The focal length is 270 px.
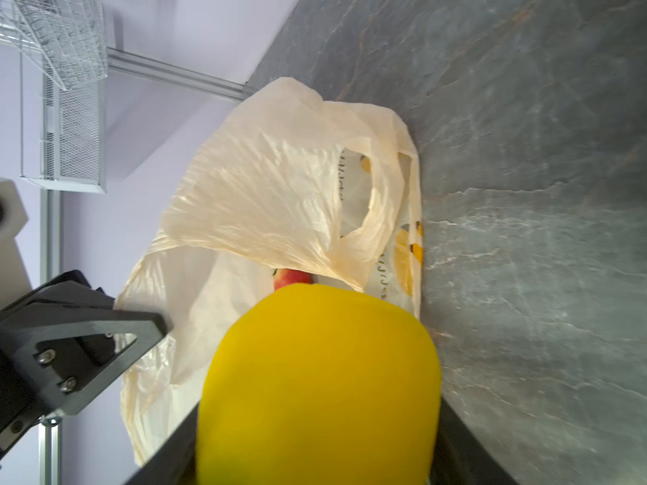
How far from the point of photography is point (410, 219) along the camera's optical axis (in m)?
0.235

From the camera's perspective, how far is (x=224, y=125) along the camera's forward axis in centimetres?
17.2

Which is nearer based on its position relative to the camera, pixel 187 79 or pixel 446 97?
pixel 446 97

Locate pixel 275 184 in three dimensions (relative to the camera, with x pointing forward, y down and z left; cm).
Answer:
(16.2, -3.2, 2.9)

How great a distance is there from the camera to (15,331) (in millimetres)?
141

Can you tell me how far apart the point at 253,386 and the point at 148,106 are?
776 millimetres

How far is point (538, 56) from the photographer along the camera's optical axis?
0.517 ft

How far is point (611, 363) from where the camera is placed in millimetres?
137

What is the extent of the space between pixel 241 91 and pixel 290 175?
685 mm

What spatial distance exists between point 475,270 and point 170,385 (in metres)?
0.216

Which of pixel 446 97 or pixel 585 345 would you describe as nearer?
pixel 585 345

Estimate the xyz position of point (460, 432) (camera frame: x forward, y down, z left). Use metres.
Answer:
(0.066, 0.042, -0.032)

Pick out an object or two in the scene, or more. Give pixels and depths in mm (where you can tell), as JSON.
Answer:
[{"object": "yellow citrus", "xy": [318, 378]}, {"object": "bag", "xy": [284, 189], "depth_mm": 162}, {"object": "red fruit", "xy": [292, 278]}]

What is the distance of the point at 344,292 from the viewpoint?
7.7 centimetres

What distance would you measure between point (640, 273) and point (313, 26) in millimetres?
422

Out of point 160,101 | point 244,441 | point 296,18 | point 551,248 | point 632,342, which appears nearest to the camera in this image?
point 244,441

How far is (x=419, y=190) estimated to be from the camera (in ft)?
0.754

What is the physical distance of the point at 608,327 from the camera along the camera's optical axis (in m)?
0.137
